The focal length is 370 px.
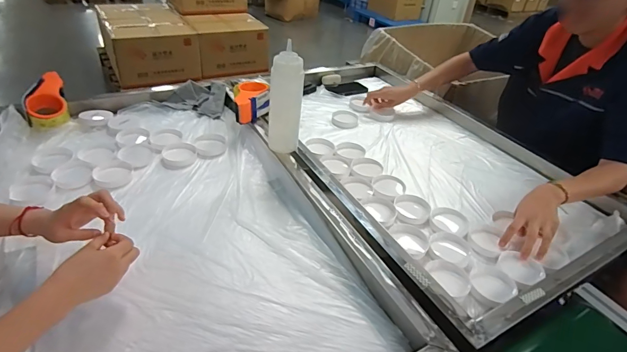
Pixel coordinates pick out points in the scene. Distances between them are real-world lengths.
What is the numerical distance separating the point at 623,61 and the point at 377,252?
77.5 centimetres

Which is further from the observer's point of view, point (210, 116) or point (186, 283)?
point (210, 116)

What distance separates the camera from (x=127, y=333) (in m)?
0.524

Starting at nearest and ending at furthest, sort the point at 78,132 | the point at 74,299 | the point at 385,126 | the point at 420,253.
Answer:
the point at 74,299 → the point at 420,253 → the point at 78,132 → the point at 385,126

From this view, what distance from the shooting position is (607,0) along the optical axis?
80.9 cm

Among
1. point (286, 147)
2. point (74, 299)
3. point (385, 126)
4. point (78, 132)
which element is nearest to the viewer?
point (74, 299)

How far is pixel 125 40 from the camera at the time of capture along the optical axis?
2330 mm

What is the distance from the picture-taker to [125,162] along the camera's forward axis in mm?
842

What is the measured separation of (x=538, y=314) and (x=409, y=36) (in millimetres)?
1496

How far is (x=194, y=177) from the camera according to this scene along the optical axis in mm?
827

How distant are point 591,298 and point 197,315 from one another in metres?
0.641

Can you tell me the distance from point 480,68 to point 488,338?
97.3 centimetres

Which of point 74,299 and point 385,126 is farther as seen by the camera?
point 385,126

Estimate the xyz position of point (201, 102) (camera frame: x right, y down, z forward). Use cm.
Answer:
(-33.3, -21.9, 109.6)

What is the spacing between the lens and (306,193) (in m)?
0.770

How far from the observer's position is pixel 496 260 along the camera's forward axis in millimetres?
693

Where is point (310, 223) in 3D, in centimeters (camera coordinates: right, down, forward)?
(-0.6, 9.4, 72.4)

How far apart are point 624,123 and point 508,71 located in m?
0.393

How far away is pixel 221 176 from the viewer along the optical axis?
0.834 meters

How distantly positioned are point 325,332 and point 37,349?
0.388 m

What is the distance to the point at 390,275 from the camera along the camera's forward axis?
598 millimetres

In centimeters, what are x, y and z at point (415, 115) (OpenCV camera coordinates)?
(33.8, -20.1, 121.4)

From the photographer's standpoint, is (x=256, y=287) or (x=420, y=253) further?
(x=420, y=253)
